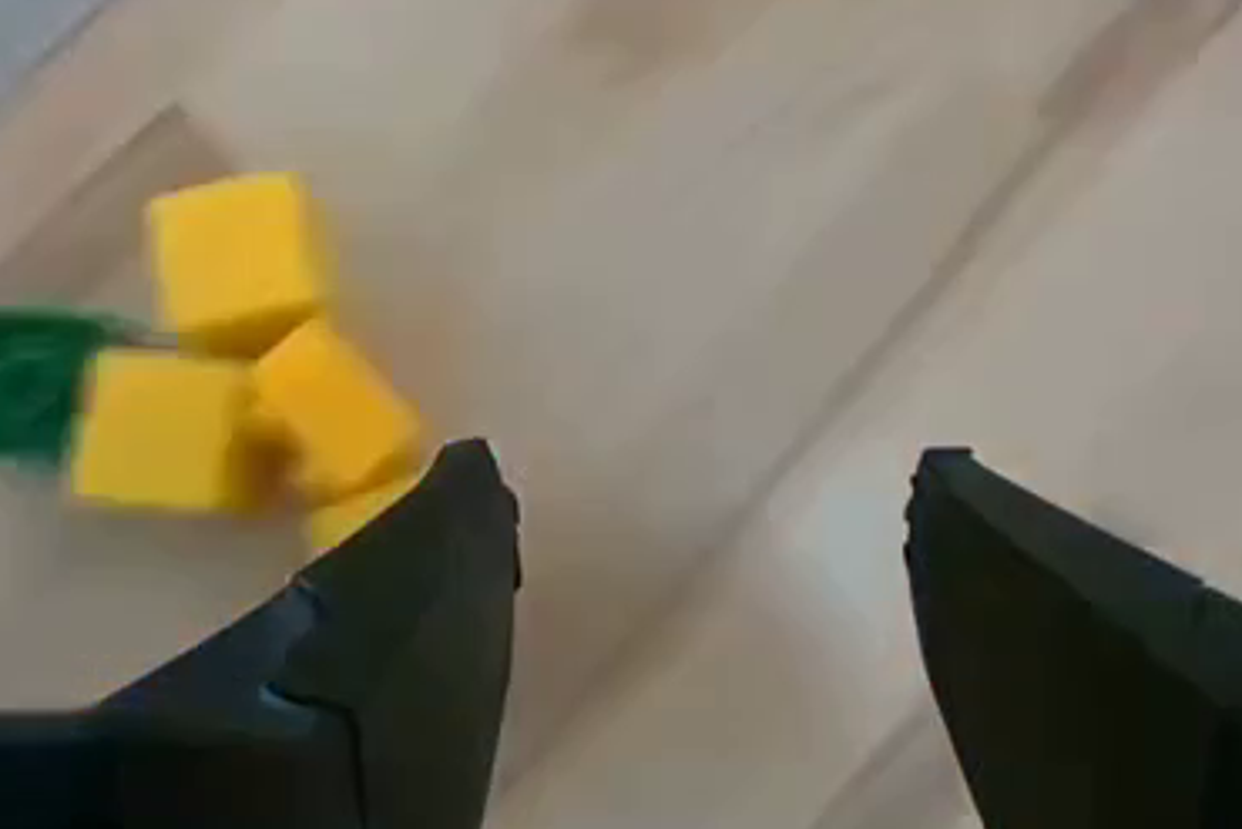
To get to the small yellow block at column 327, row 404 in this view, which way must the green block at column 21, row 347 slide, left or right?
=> right
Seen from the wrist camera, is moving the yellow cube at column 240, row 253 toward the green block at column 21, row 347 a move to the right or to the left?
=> left
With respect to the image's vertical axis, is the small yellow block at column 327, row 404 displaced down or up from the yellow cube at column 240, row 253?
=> down
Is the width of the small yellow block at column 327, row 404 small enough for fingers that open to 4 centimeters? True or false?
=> true
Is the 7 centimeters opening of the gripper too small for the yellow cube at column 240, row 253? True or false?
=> false
